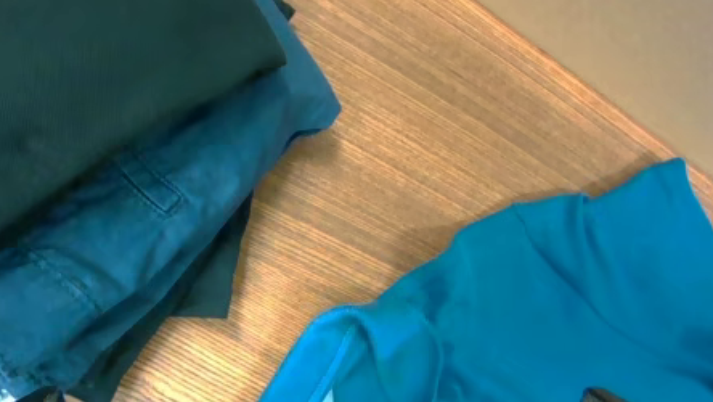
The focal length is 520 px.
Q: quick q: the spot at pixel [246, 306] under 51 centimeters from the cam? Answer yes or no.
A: Yes.
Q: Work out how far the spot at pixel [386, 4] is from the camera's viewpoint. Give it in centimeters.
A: Roughly 41.2 centimeters.
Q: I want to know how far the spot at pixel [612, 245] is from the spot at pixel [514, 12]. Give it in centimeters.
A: 20.5 centimeters or so.
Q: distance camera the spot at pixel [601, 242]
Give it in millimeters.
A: It's 418 millimeters away.
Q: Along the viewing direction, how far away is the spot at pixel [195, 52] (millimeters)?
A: 222 millimeters or so.
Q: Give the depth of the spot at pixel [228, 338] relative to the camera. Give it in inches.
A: Somewhere near 12.0 inches.
